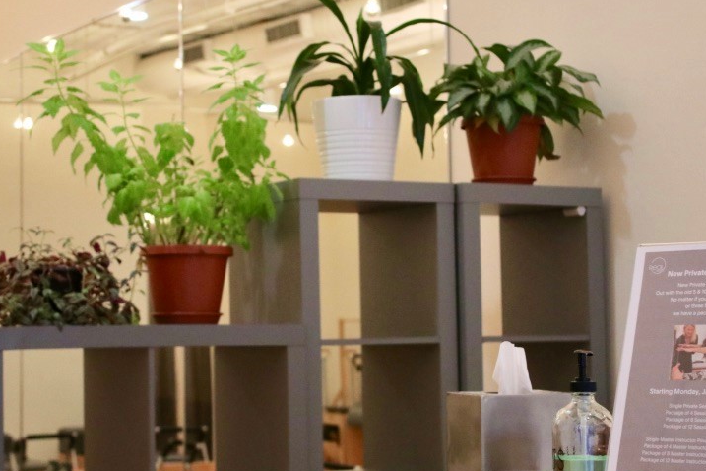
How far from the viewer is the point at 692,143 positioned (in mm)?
3655

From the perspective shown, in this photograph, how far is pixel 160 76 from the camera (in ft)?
19.1

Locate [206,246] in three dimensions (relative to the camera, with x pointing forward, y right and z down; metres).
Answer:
(3.52, -0.39, 0.03)

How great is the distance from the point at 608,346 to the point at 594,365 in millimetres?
86

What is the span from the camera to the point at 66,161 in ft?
22.6

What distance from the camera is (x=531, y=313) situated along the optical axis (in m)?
4.05

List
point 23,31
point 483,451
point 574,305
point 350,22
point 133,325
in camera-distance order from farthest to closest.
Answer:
1. point 23,31
2. point 350,22
3. point 574,305
4. point 133,325
5. point 483,451

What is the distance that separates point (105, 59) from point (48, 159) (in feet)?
2.97

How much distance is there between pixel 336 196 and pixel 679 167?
992 mm

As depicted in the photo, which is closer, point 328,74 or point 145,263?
point 145,263

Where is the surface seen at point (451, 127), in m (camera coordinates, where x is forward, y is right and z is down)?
(4.45, 0.34, -0.37)

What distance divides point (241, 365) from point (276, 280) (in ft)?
0.89

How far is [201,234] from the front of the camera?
3557 millimetres

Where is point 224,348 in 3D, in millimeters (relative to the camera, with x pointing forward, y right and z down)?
(3762, -370, 323)

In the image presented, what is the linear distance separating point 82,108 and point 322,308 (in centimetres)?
145

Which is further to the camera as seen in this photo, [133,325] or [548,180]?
[548,180]

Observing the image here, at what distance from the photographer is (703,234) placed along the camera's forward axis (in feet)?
11.9

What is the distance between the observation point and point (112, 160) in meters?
3.50

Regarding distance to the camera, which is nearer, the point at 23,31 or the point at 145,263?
the point at 145,263

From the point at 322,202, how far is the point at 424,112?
0.43 meters

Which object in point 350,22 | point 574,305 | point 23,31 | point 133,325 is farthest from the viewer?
point 23,31

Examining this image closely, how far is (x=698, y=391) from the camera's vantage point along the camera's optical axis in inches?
60.3

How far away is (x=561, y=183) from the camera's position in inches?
161
